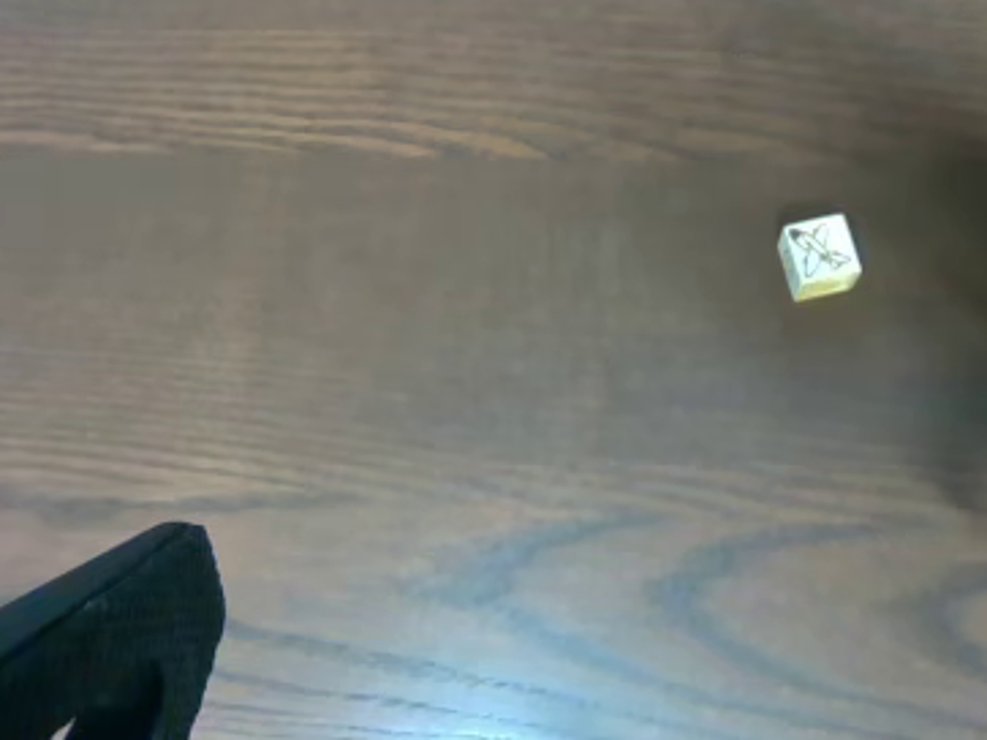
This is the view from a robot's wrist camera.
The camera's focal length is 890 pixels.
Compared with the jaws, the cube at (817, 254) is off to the right.
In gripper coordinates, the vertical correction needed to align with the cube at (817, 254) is 11.0 cm down.
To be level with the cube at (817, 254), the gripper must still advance 30.5 cm.
